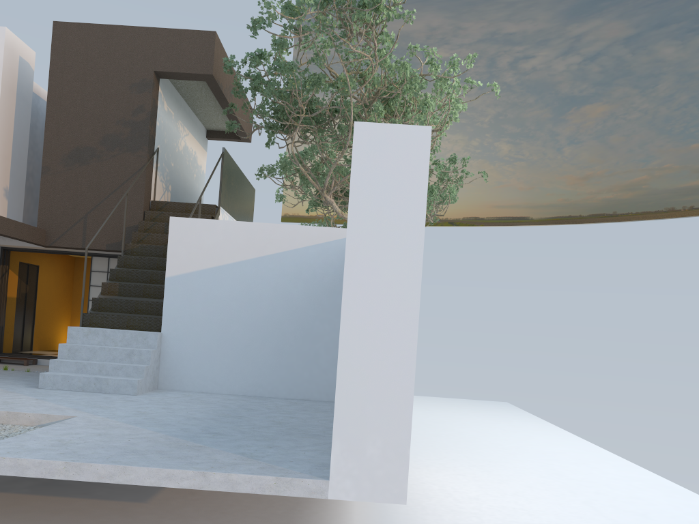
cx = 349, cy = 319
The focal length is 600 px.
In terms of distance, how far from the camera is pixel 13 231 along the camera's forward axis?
909cm

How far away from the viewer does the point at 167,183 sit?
438 inches

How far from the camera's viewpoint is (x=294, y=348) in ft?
25.5

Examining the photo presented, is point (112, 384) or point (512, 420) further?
point (512, 420)

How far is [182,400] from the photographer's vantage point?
6.86 metres

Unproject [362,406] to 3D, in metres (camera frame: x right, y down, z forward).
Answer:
(0.08, 0.54, 3.74)

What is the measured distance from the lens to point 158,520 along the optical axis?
5.02 m

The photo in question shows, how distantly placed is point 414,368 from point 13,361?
940 centimetres

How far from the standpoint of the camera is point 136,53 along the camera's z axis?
1004 centimetres

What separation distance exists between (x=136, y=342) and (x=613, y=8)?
60.3ft

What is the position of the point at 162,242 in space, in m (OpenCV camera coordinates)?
(-2.94, -1.20, 9.50)

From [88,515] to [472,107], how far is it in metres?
19.2

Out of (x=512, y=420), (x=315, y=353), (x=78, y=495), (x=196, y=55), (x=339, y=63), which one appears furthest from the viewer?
(x=339, y=63)

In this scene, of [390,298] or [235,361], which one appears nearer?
[390,298]

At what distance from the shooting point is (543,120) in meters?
19.7

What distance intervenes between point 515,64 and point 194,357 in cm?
1714

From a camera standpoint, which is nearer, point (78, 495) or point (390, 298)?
point (390, 298)

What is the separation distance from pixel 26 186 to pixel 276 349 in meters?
8.42

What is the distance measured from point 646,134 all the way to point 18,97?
16.4m

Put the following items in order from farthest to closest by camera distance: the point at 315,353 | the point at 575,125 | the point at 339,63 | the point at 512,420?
1. the point at 339,63
2. the point at 575,125
3. the point at 512,420
4. the point at 315,353

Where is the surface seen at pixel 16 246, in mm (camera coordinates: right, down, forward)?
(-5791, -1259, 10488)

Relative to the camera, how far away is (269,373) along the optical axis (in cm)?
777

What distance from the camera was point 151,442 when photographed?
14.7 feet
